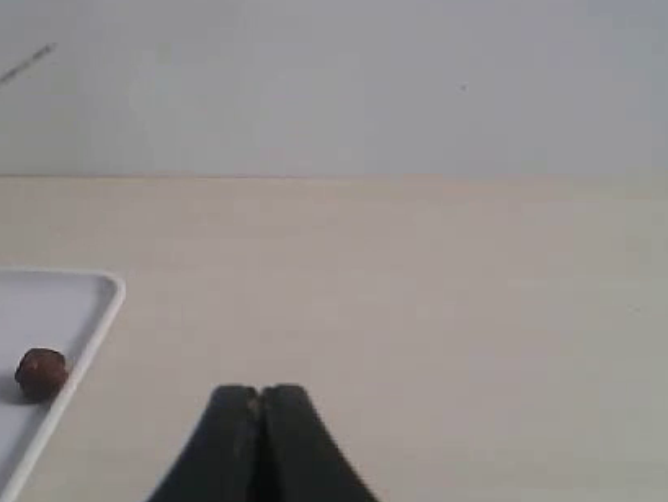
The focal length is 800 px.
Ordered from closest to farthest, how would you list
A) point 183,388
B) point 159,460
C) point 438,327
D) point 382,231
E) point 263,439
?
point 263,439 → point 159,460 → point 183,388 → point 438,327 → point 382,231

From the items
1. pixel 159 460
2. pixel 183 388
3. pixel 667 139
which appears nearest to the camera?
pixel 159 460

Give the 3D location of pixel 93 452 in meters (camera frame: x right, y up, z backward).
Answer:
(-0.120, -0.100, -0.398)

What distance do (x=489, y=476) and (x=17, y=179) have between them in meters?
0.49

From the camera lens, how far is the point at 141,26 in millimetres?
635

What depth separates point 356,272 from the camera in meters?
0.56

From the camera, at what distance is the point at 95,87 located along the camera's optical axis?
0.66 m

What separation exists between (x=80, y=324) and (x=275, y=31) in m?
0.29

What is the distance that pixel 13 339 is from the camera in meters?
0.47

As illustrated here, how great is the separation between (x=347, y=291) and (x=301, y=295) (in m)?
0.03

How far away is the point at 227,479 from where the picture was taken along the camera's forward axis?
8.9 centimetres

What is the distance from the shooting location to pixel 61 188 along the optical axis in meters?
0.67

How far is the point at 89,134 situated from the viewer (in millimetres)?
684

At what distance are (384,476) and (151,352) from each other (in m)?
0.16

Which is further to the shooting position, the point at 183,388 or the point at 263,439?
the point at 183,388

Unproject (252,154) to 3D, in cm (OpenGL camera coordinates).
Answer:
(-7.1, 8.4, -69.3)

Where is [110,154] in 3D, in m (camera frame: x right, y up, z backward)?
(-0.197, 0.085, -0.693)

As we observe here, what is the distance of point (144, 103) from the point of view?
66.9 cm

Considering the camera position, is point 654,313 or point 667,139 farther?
point 667,139

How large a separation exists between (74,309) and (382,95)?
1.017ft

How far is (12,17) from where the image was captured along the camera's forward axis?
24.84 inches

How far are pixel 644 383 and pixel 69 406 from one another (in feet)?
1.03
